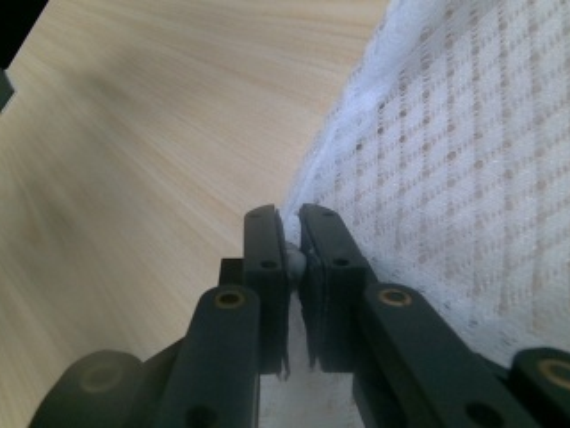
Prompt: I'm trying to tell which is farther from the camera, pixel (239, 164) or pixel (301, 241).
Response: pixel (239, 164)

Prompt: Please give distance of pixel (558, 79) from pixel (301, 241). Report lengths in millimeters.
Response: 69

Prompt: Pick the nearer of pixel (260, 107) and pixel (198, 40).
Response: pixel (260, 107)

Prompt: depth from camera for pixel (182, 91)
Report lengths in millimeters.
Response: 162

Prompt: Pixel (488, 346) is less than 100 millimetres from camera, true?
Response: yes

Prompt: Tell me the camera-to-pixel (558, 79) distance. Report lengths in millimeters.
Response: 93

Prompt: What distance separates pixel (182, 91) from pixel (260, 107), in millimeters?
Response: 45

